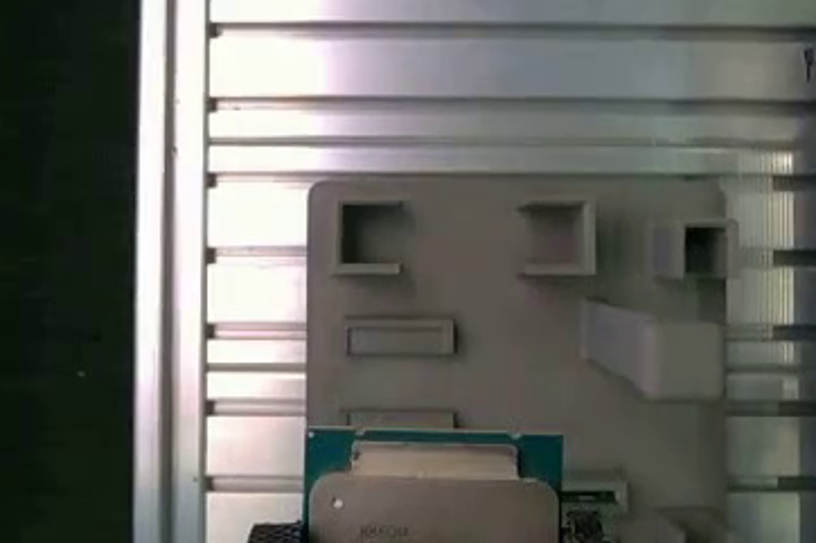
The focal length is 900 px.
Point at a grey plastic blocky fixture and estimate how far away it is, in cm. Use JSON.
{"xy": [668, 359], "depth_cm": 32.5}
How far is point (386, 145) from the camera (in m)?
0.477
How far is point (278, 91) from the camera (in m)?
0.478
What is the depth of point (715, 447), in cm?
46.3
